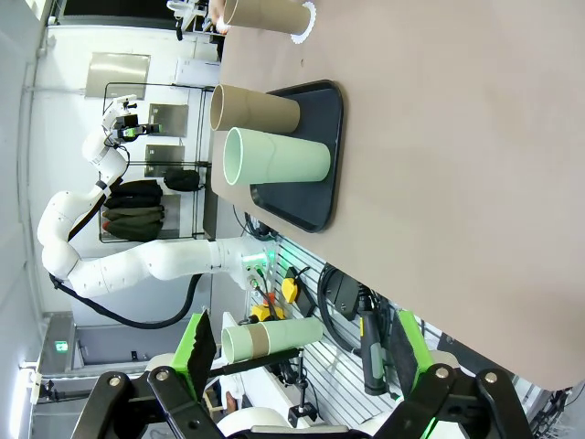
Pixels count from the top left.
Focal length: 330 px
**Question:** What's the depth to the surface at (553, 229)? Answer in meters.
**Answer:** ~0.236 m.

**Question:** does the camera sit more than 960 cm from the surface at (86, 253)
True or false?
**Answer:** False.

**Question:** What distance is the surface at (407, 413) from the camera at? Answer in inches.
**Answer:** ~3.0 in.

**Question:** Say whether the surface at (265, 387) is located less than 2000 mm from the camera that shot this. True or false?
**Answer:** True.

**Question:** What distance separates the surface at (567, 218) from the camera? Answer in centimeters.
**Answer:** ~22.3 cm.

